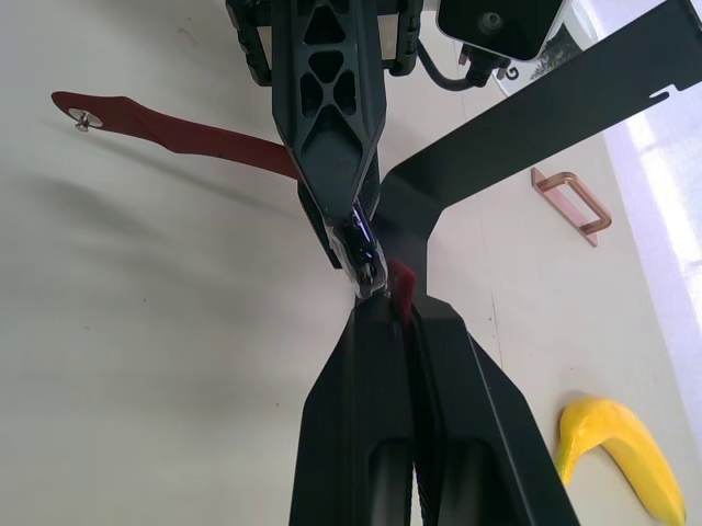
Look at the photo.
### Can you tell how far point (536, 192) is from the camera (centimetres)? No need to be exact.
44cm.

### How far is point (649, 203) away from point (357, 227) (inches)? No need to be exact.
33in.

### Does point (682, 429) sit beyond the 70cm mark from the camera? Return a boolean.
False

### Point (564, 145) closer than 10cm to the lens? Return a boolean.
False

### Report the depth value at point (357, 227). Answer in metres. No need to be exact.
0.09m.

